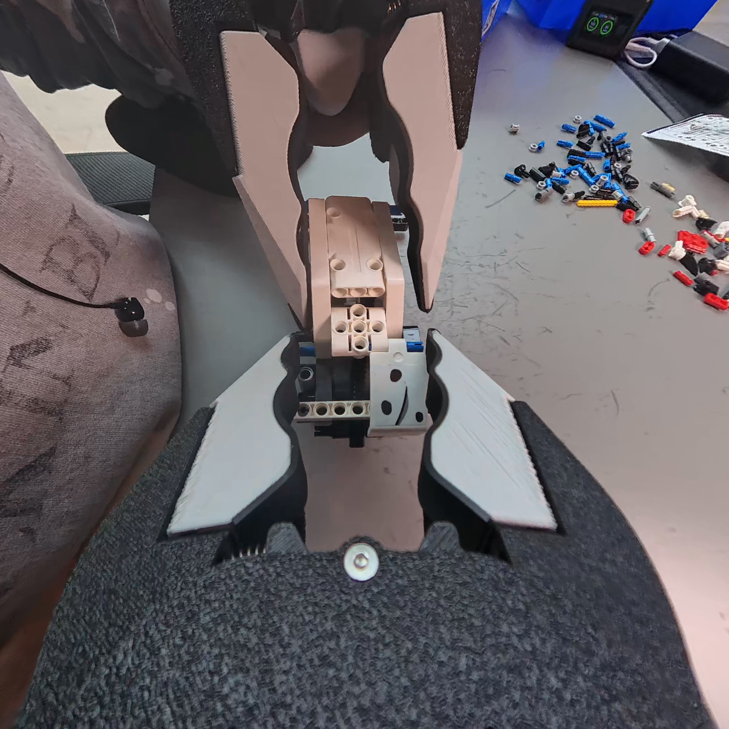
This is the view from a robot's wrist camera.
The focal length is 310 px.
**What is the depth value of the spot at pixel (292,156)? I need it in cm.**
11.7 centimeters

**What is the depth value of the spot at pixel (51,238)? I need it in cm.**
14.8 centimeters

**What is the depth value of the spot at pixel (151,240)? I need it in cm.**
21.6 centimeters

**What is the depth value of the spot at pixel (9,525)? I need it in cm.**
11.8 centimeters

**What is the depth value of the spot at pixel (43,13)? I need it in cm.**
19.0 centimeters

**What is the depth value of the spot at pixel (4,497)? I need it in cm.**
11.5 centimeters

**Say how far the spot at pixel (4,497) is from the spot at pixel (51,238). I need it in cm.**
11.7 centimeters

